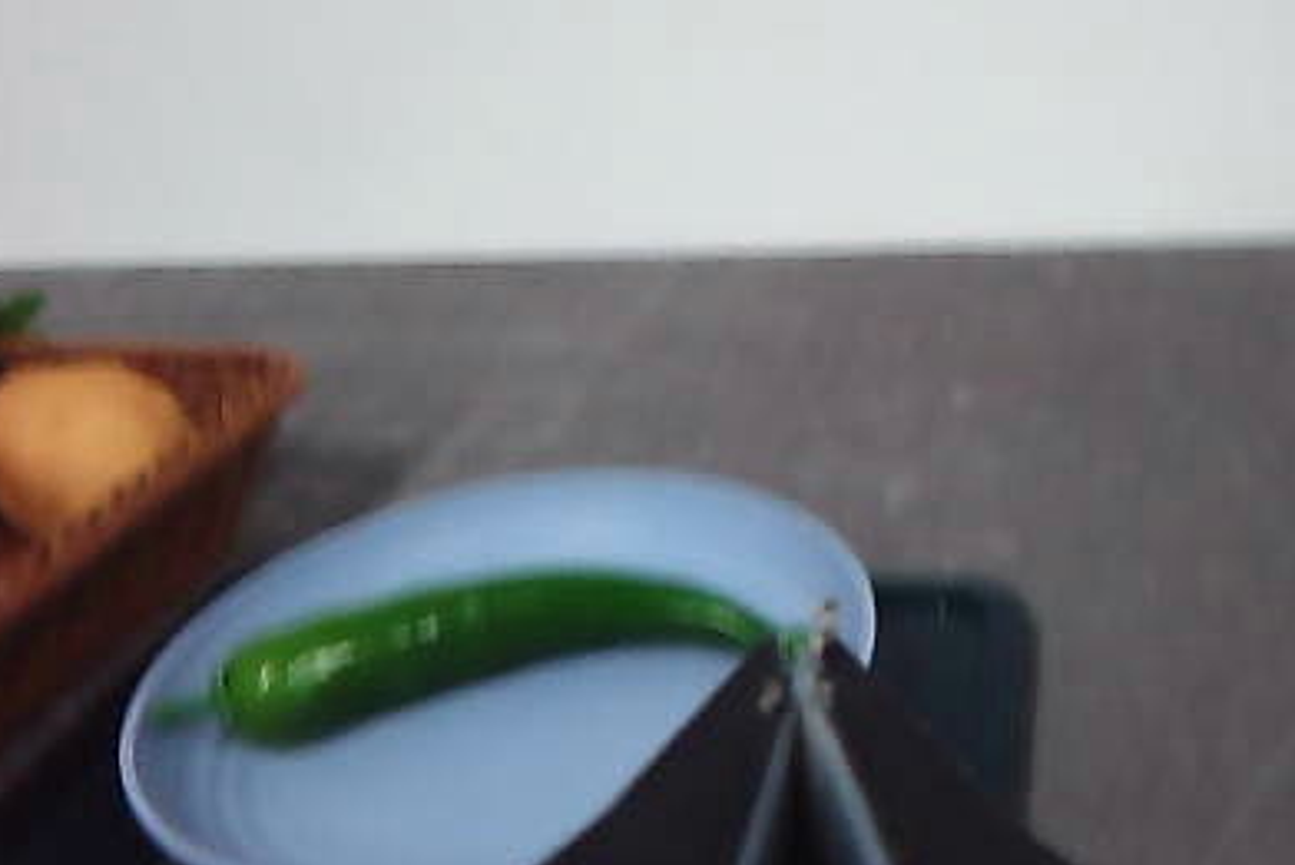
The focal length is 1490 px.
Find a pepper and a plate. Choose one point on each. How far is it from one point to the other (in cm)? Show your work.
Pepper: pixel (296, 684), depth ~ 40.1 cm
Plate: pixel (399, 823), depth ~ 38.2 cm
Difference in the image plane ~ 4.6 cm
Depth difference = 40.1 - 38.2 = 1.9 cm
Distance = sqrt(difference in the image plane**2 + depth difference**2) = sqrt(4.6**2 + 1.9**2) = 5.0 cm
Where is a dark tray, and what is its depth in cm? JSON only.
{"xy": [54, 860], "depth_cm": 38.3}
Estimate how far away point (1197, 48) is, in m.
0.709
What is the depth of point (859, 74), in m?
0.742
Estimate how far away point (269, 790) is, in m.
0.395
